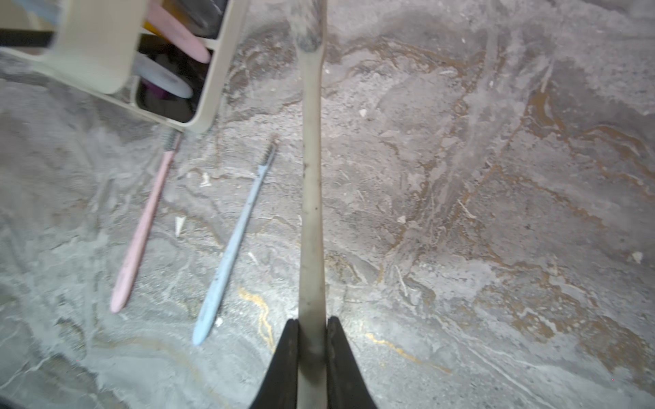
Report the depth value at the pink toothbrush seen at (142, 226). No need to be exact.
233 mm
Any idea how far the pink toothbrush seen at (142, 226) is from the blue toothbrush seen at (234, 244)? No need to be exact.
105 mm
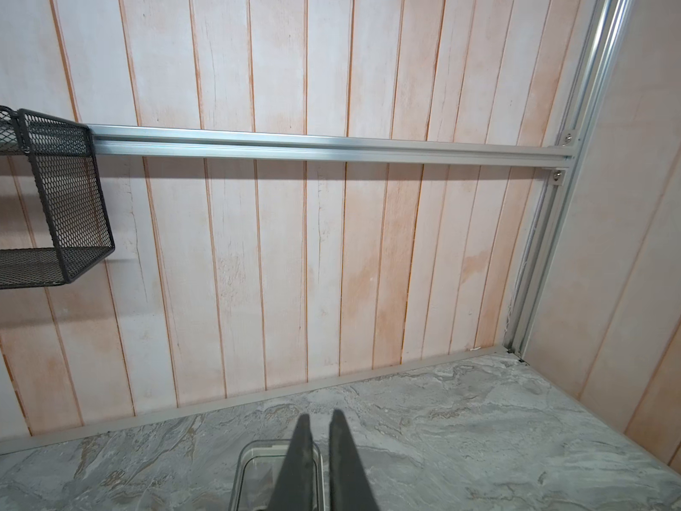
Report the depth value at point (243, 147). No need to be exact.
354 mm
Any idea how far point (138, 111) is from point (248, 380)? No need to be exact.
402 mm
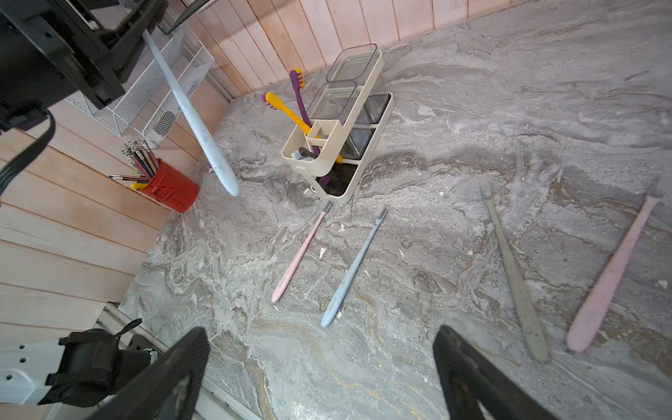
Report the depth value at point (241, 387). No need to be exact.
356 mm
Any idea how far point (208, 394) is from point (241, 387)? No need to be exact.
68 mm
